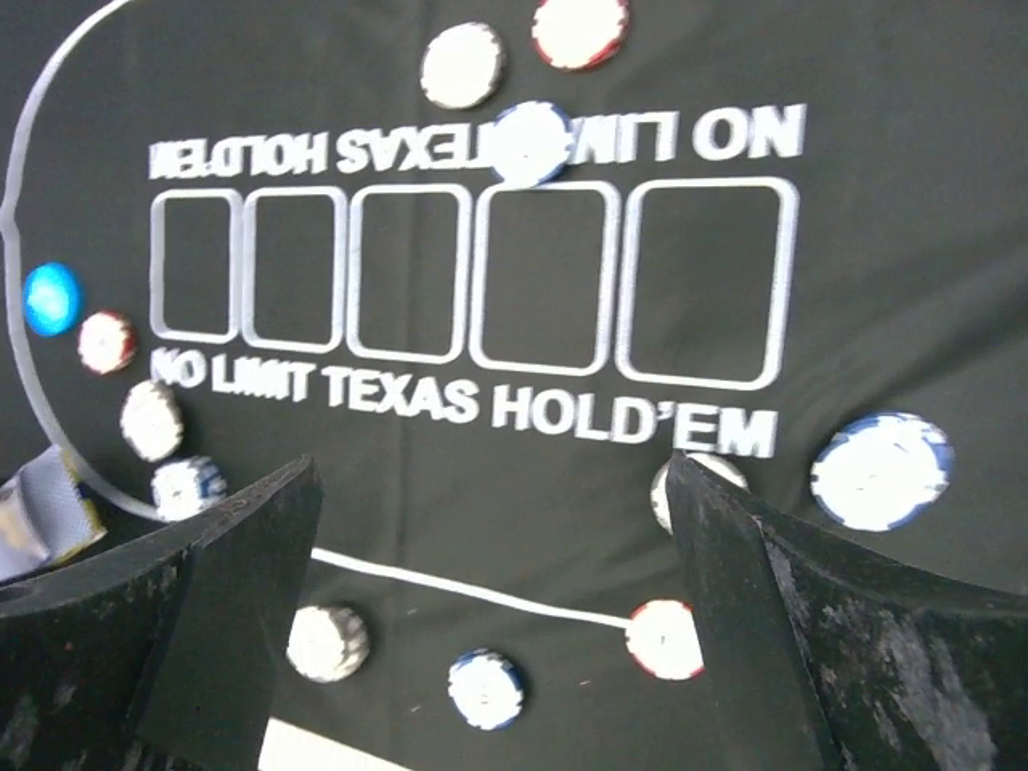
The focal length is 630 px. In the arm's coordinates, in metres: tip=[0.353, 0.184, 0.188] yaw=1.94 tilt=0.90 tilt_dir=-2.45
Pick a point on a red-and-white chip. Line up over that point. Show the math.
Red-and-white chip: pixel (575, 32)
Going straight down, the gripper lands at: (637, 415)
Offset right in the picture ≈ -0.023 m
Offset up in the picture ≈ 0.181 m
Picture right, in the arm's axes = (cos(yaw), sin(yaw)) = (cos(1.94), sin(1.94)) = (-0.361, 0.933)
Picture up, in the arm's axes = (-sin(yaw), cos(yaw)) = (-0.933, -0.361)
Move = offset right × picture right + offset up × picture up = -0.023 × (-0.361, 0.933) + 0.181 × (-0.933, -0.361) = (-0.161, -0.087) m
Target = tip + move = (0.353, 0.184) + (-0.161, -0.087) = (0.192, 0.097) m
Distance to move = √((-0.161)² + (-0.087)²) = 0.183 m
Lined up before moving (within 0.02 m)? 0.183 ≥ 0.02, so no
